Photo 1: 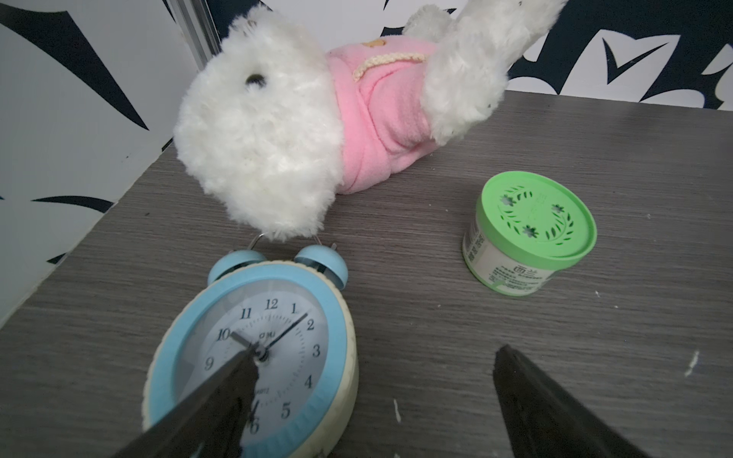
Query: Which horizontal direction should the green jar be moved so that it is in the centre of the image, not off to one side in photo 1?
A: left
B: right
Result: A: left
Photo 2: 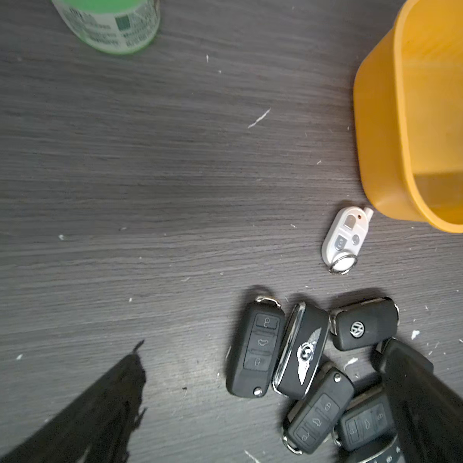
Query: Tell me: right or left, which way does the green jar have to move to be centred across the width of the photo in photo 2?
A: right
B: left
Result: A: right
